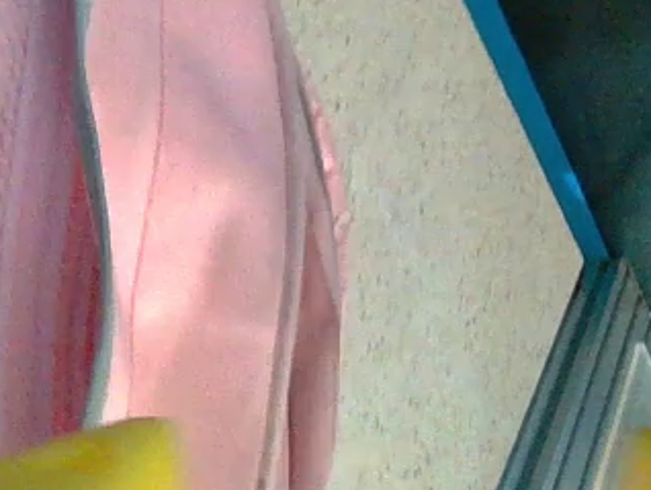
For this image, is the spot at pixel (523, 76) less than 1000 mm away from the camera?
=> Yes
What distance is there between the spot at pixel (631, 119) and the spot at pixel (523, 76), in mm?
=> About 81 mm
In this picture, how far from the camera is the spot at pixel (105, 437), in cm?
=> About 8.8 cm
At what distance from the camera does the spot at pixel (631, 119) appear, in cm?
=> About 53.2 cm
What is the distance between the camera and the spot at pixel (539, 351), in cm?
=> About 51.3 cm
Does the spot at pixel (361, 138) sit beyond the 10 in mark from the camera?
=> Yes
